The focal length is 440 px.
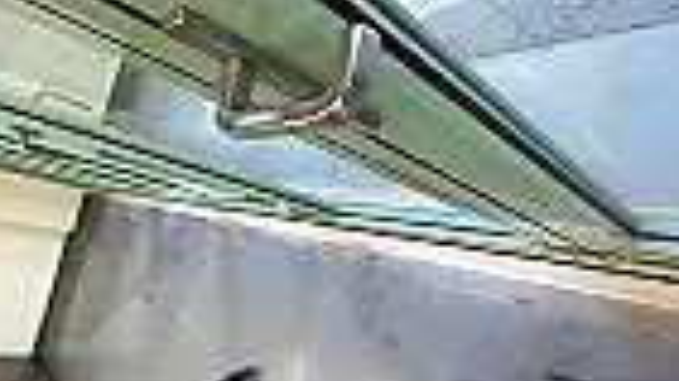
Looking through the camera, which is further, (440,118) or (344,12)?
(440,118)

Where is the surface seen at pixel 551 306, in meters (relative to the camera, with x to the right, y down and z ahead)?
(0.537, 0.293, 1.106)

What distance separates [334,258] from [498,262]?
0.64 meters

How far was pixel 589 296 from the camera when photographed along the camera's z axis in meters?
1.05

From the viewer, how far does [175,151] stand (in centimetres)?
106.9

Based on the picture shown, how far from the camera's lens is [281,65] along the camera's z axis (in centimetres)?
31.0

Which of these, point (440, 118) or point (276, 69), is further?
point (440, 118)

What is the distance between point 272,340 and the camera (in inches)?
70.02

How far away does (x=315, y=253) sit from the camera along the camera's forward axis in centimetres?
174.0

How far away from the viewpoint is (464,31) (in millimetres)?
1497

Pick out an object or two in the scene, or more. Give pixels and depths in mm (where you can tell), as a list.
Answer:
- grey floor [166,282]: 2502 mm
- door sill [421,248]: 1410 mm
- door handle [300,113]

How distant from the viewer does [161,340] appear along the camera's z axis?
93.16 inches

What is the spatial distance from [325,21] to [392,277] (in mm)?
1272

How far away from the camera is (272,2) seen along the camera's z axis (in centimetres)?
24.8

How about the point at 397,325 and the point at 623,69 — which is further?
the point at 397,325

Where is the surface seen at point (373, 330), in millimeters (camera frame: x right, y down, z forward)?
(112, 465, 1455)

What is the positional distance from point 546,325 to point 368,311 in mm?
578

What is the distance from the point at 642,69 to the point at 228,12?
3.834 ft
